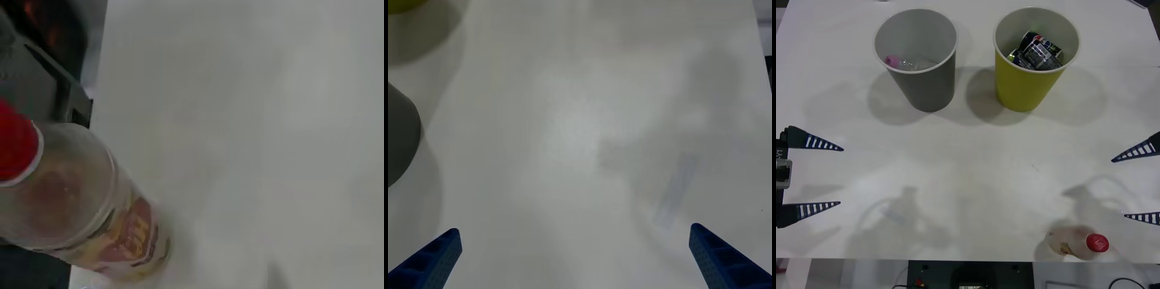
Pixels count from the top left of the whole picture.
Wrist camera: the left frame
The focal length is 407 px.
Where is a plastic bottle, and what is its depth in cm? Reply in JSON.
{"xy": [77, 210], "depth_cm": 19.0}
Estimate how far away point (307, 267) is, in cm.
33.1
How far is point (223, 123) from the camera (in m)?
0.379
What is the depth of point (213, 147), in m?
0.370
